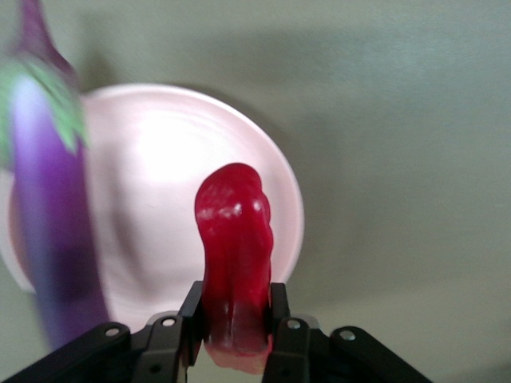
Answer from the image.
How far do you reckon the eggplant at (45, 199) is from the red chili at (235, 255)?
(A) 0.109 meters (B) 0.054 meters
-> A
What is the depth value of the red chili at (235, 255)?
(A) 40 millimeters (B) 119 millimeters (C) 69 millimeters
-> B
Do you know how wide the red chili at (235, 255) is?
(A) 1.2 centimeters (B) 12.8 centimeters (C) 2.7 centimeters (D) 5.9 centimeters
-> C
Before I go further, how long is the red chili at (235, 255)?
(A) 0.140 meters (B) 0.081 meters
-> B
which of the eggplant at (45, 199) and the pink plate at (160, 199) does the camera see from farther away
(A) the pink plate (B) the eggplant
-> A
